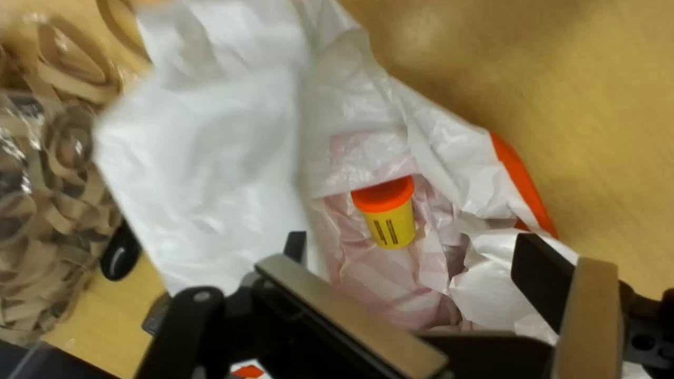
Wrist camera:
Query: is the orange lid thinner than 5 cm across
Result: yes
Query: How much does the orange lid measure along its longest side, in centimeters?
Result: approximately 4.7 cm
